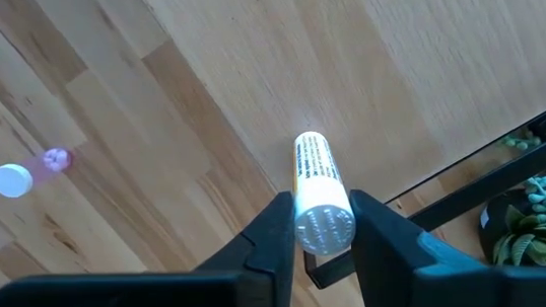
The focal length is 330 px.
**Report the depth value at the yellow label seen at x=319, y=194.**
9.3 centimetres.

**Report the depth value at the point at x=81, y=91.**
30.8 centimetres.

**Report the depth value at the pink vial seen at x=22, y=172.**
26.9 centimetres.

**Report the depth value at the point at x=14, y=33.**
29.4 centimetres.

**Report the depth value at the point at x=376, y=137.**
15.9 centimetres.

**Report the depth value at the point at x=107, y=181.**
33.4 centimetres.

